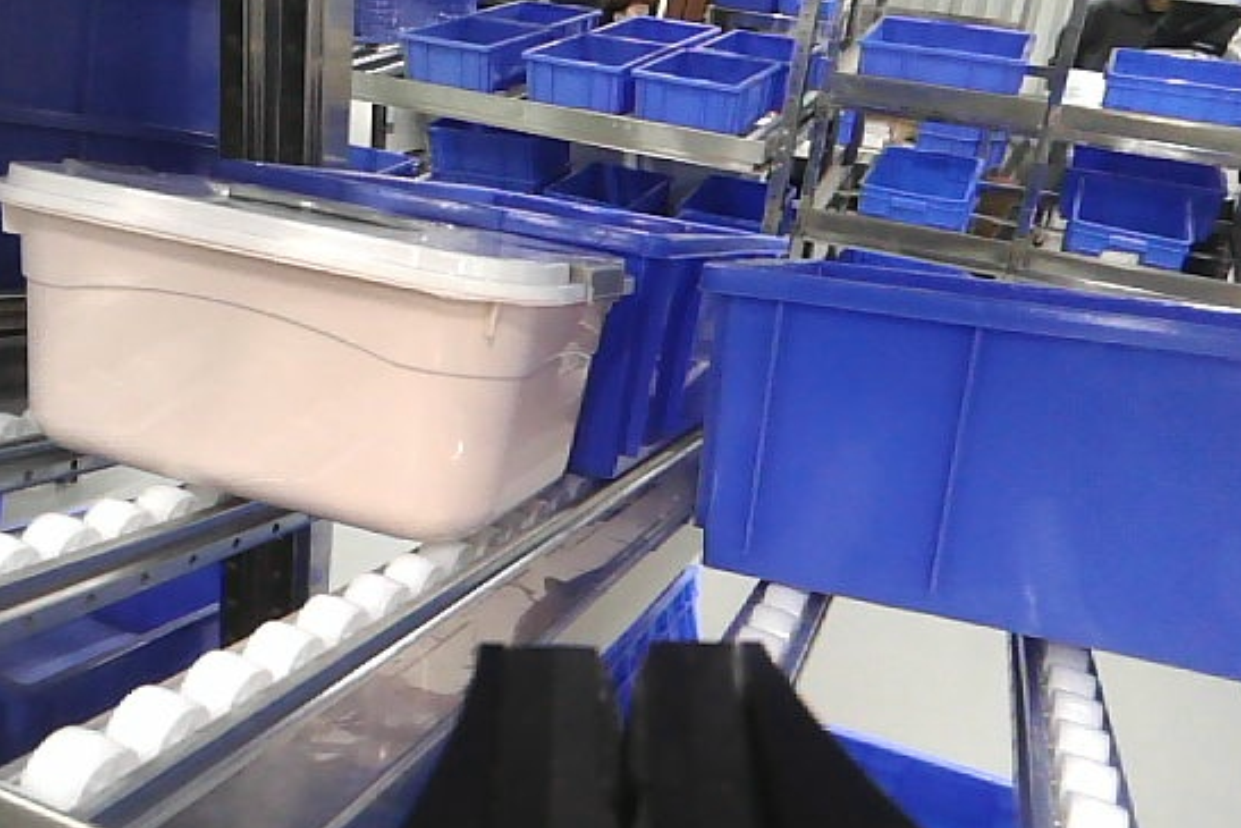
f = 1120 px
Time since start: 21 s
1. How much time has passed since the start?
21 seconds have passed since the start.
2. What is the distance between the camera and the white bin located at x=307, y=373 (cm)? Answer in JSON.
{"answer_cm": 55.3}
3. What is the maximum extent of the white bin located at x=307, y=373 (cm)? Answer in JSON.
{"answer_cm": 30.1}
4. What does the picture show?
A black gripper faces a pale pink bin with a white lid and large blue bins on roller rails, with shelves of more blue bins behind.
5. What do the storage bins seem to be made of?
They seem to be made of plastic.
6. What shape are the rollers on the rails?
Short, round cylinders
